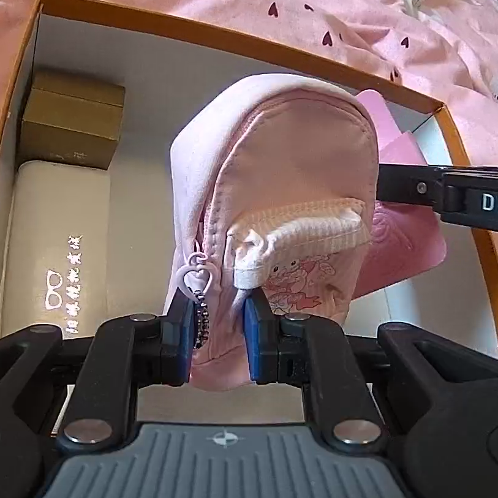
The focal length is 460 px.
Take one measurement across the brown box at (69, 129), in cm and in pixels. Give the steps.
True size: about 5.7 cm
Edges: (64, 164), (79, 74)
Size in the image = sqrt((79 - 64)^2 + (164 - 74)^2) = 91 px
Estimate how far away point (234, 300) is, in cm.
13.8
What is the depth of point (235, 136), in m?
0.131
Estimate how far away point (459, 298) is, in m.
0.288
